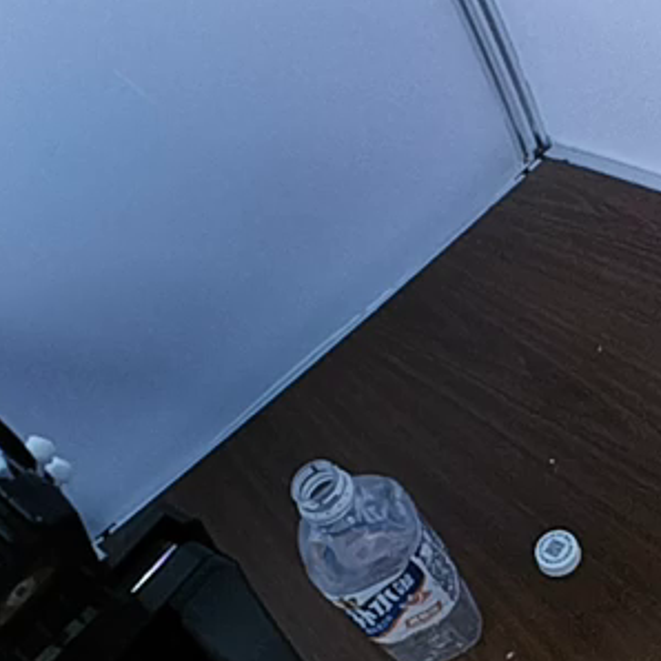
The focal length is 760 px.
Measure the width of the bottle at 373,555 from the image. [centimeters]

Close to 6 centimeters.

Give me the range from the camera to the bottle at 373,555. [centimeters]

Approximately 37 centimeters.

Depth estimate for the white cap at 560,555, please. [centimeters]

Estimated at 45 centimeters.

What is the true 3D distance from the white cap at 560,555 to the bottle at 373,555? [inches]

I'd say 7 inches.

